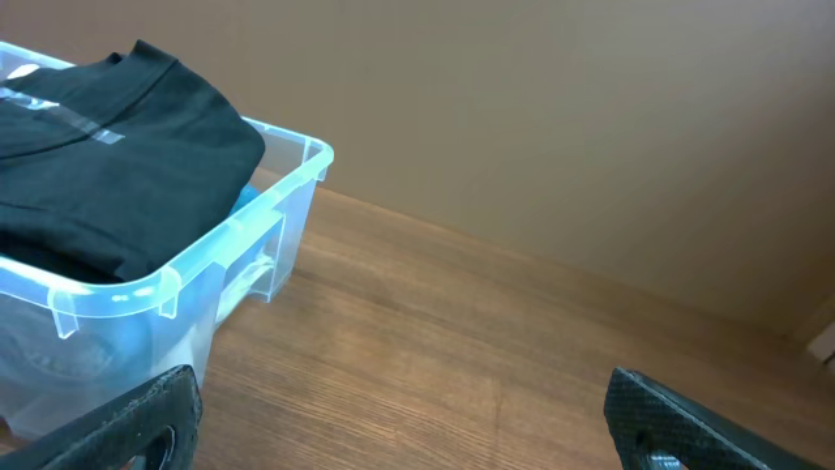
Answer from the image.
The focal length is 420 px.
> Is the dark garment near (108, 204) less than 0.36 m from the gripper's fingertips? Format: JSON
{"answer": true}
